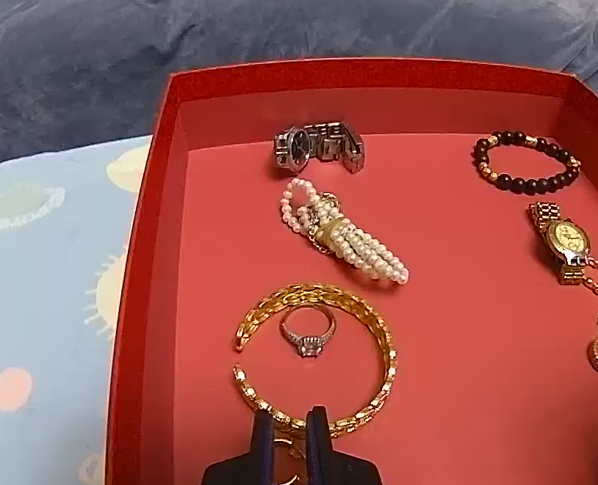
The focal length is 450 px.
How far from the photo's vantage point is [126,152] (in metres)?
0.257

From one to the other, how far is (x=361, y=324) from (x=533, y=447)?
78 millimetres

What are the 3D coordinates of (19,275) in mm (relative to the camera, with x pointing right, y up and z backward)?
(-134, -11, -189)

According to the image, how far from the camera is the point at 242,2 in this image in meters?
0.614

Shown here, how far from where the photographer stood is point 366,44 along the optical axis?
2.097 ft

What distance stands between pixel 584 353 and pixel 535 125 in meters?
0.161

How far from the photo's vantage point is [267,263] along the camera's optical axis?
0.619 feet

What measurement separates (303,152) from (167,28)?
529mm

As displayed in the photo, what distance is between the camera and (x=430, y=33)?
2.052ft

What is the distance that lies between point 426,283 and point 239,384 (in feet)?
0.282

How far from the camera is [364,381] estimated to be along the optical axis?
5.89 inches

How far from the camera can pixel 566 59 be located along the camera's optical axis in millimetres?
626

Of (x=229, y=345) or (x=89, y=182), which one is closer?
(x=229, y=345)

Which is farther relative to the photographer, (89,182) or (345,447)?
(89,182)

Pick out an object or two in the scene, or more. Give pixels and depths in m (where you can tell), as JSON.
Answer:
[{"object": "small gold ring", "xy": [281, 480]}, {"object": "silver ring", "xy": [307, 329]}, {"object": "silver watch", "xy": [319, 146], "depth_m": 0.234}, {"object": "pearl bracelet", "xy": [345, 241]}]

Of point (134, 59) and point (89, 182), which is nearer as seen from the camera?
point (89, 182)

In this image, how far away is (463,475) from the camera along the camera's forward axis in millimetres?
124

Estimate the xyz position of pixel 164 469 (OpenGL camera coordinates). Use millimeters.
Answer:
(-40, -65, -116)
